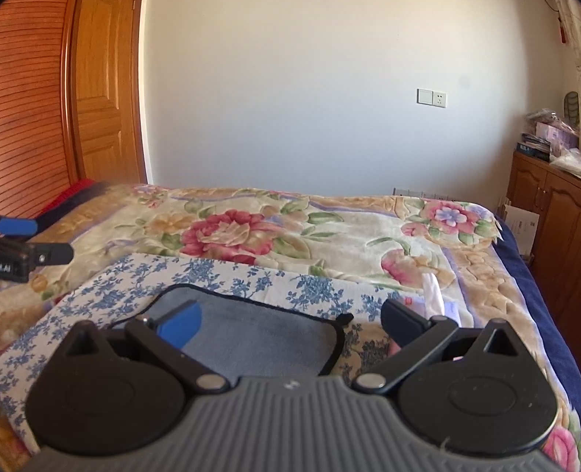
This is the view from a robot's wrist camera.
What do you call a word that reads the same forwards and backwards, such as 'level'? It is called a palindrome.
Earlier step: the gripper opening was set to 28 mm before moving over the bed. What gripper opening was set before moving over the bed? The gripper opening was set to 28 mm.
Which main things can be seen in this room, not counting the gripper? Bed, floral bedding, cloth, wooden doors, cabinet, wall switches.
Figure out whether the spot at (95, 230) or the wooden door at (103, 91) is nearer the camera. The spot at (95, 230)
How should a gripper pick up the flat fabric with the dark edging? Pinch it gently by an edge and lift slowly so it doesn't snag or drag the bedding.
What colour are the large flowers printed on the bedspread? The large flowers are mostly pinkish red.
